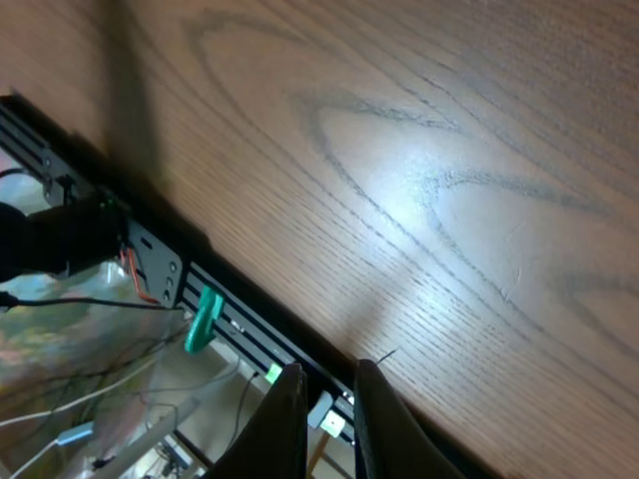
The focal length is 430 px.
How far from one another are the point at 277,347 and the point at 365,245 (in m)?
0.124

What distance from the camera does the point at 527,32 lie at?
0.692 feet

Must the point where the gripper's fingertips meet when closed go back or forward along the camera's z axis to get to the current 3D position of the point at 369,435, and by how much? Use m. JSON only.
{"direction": "back", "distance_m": 0.029}

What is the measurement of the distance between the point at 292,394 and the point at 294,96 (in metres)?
0.250

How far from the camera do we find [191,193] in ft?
1.252

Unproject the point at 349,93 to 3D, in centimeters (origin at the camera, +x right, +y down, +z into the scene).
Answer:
(1.9, -9.2, 27.2)

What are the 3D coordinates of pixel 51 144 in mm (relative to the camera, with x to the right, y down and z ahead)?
(-269, -96, 435)

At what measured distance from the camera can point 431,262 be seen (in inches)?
11.12

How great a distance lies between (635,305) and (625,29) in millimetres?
139

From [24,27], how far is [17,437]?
1.342m

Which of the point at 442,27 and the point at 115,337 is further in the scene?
the point at 115,337

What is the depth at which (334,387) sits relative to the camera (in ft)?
1.131

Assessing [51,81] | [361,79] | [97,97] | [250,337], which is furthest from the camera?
[51,81]

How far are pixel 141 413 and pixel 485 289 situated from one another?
183.5cm

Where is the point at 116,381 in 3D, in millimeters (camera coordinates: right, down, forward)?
(-747, 522, 1598)

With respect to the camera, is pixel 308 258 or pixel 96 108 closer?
pixel 308 258

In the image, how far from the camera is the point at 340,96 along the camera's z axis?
275 mm

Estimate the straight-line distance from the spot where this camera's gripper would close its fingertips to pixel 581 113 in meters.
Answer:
0.199

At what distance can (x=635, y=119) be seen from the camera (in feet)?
0.656

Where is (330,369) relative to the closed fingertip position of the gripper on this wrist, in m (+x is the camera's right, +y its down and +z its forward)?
(0.008, 0.069, 0.251)

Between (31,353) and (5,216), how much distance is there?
3.951 feet

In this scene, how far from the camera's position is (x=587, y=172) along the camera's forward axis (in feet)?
0.715

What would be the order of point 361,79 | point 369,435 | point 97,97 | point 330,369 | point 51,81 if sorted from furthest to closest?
point 51,81
point 97,97
point 330,369
point 361,79
point 369,435

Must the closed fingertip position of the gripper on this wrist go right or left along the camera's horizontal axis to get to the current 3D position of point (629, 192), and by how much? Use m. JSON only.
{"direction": "right", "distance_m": 0.154}

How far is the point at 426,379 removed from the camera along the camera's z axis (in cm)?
31.8

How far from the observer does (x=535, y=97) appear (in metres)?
0.219
